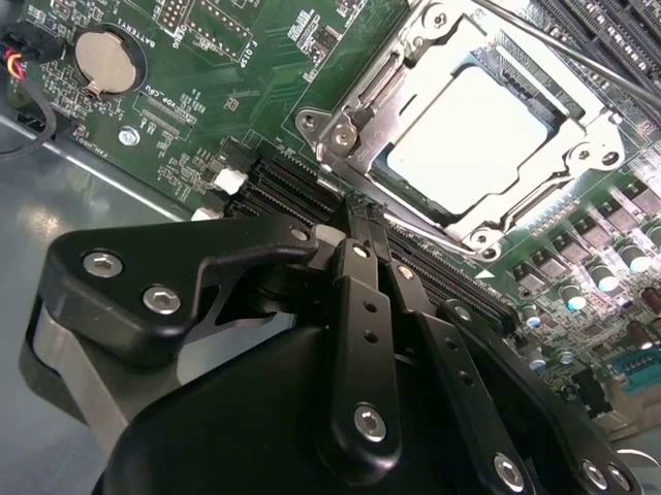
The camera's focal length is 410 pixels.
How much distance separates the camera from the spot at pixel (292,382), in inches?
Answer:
approximately 3 in
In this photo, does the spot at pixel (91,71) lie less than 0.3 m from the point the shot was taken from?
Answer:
yes
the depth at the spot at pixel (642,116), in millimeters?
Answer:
approximately 137 mm
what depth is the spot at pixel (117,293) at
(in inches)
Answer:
approximately 3 in
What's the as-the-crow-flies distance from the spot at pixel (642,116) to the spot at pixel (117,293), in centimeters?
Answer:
approximately 17 cm
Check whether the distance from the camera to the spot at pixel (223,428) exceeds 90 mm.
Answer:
no
